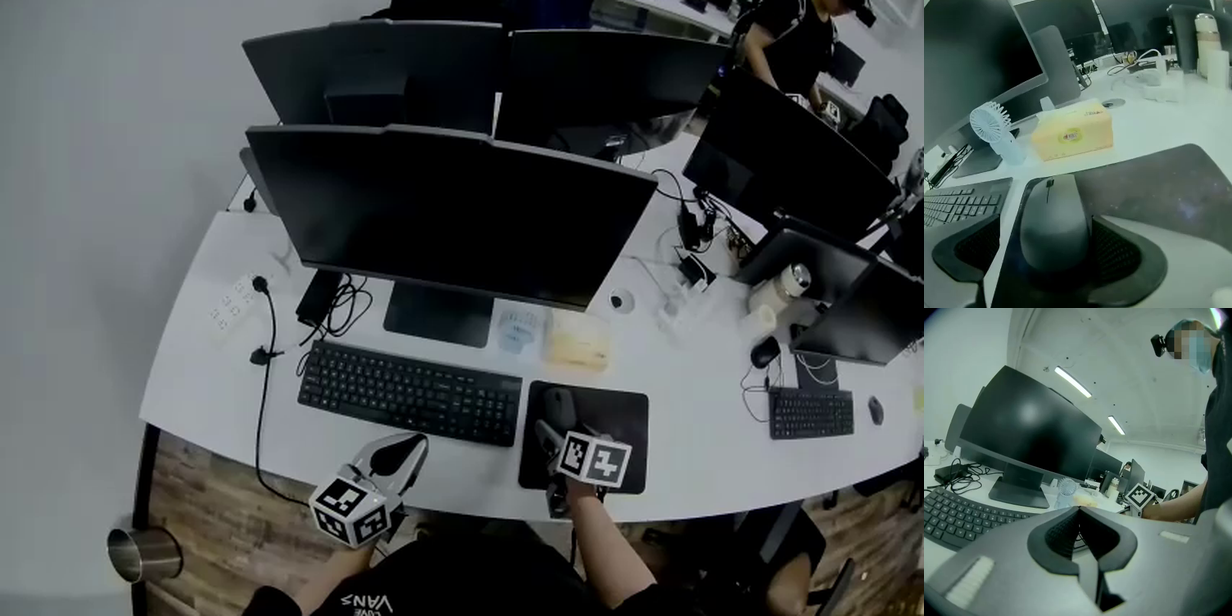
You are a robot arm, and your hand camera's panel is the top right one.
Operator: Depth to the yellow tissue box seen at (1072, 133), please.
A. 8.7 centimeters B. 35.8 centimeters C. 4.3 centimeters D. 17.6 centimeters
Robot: D.
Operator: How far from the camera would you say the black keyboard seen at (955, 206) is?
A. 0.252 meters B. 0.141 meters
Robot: B.
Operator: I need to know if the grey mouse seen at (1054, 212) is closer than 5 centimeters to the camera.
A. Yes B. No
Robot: B.
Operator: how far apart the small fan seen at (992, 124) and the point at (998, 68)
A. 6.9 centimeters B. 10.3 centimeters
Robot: B.
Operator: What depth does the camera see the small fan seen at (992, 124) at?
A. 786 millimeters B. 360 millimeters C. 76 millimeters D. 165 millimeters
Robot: D.
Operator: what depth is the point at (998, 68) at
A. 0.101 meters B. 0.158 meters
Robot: B.
